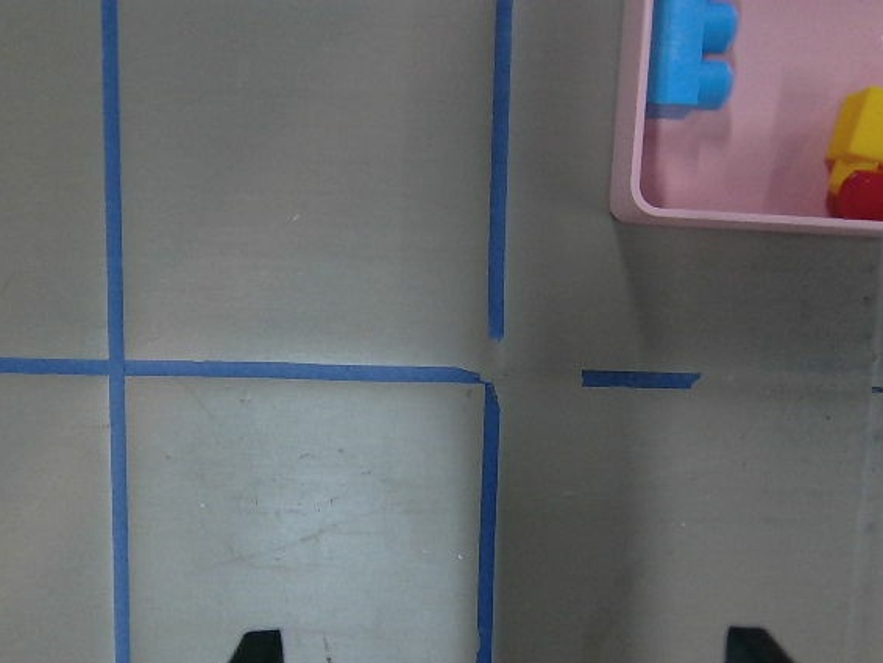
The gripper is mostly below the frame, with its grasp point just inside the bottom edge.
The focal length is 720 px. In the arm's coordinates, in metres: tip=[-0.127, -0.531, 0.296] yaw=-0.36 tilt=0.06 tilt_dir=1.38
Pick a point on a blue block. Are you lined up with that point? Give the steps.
Blue block: pixel (691, 30)
Where the gripper would land: (479, 440)
Gap right in the image ≈ 0.122 m
Gap up in the image ≈ 0.236 m
Image right, in the arm's axes = (cos(yaw), sin(yaw)) = (cos(-0.36), sin(-0.36)) = (0.936, -0.352)
Image up, in the arm's axes = (-sin(yaw), cos(yaw)) = (0.352, 0.936)
Move = gap right × image right + gap up × image up = 0.122 × (0.936, -0.352) + 0.236 × (0.352, 0.936) = (0.197, 0.178) m
Goal = tip + move = (-0.127, -0.531) + (0.197, 0.178) = (0.070, -0.353) m
Distance to move = √(0.197² + 0.178²) = 0.266 m
Lined up (within 0.02 m)? 0.266 ≥ 0.02, so no
